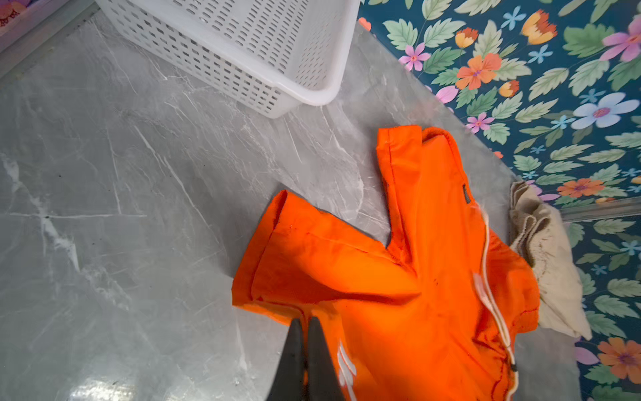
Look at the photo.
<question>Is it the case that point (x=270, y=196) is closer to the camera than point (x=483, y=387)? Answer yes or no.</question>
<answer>yes</answer>
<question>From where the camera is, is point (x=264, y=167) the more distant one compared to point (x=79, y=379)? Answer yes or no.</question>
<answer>yes</answer>
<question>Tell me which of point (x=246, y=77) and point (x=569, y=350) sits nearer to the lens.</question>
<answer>point (x=246, y=77)</answer>
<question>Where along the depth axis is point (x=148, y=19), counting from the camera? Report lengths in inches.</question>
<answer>7.3 in</answer>
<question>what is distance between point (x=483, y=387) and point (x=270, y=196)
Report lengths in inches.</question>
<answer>17.4 in</answer>
